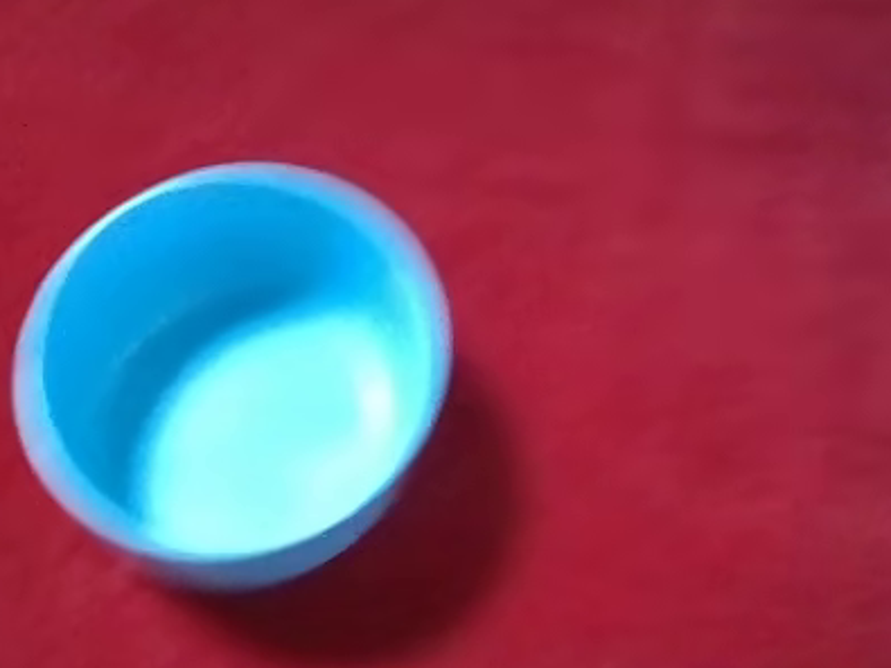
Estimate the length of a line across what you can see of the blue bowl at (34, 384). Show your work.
Physical size ≈ 11.5 cm
Opposite edges: (60, 261), (408, 470)
Apparent size = √((408 - 60)² + (470 - 261)²) = 406 px
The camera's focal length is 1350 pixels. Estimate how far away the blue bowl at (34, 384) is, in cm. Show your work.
Distance = focal length × physical size / apparent size = 1350 × 11.5 / 406 = 38.2 cm
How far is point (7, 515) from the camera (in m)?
0.415
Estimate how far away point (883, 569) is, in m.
0.410
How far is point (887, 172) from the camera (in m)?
0.458
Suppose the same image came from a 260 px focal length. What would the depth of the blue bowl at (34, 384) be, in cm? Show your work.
Distance = focal length × physical size / apparent size = 260 × 11.5 / 406 = 7.4 cm
